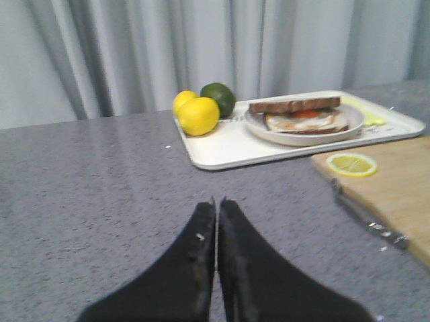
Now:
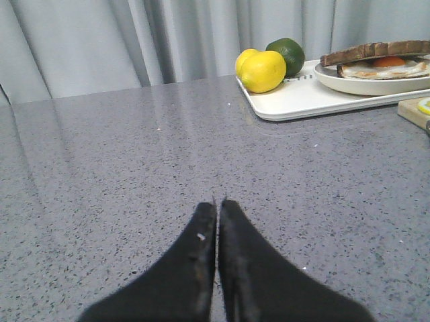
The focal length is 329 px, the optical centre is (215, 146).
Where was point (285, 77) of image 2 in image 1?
[219, 118]
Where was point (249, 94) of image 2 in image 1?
[186, 137]
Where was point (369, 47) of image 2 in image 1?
[288, 104]
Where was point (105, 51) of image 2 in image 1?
[39, 85]
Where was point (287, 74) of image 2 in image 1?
[221, 116]
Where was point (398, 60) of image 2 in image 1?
[311, 113]
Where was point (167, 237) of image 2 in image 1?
hidden
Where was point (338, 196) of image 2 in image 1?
hidden
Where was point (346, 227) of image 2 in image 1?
hidden
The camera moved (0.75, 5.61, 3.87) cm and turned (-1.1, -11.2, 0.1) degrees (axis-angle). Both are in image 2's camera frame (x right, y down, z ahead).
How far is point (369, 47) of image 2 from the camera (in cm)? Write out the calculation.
Match in image 1: (288, 104)
Lens distortion: small
With the camera's turn undone = (288, 104) rotated by (1.1, 11.2, -0.1) degrees = (360, 94)
Disparity in y = 94 − 47 = 47 px
Pixels from centre = 94 − 146 = -52 px
Depth = (focal length × move down − pixels from centre × move ahead) / disparity = (329 × 5.61 − (-52) × 3.87) / 47 = (1845.69 − (-201.24)) / 47 = 2046.93 / 47 = 43.6 cm
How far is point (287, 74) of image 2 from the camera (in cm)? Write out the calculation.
Match in image 1: (221, 116)
Lens distortion: small
With the camera's turn undone = (221, 116) rotated by (1.1, 11.2, -0.1) degrees = (286, 109)
Disparity in y = 109 − 74 = 35 px
Pixels from centre = 109 − 146 = -37 px
Depth = (focal length × move down − pixels from centre × move ahead) / disparity = (329 × 5.61 − (-37) × 3.87) / 35 = (1845.69 − (-143.19)) / 35 = 1988.88 / 35 = 56.8 cm
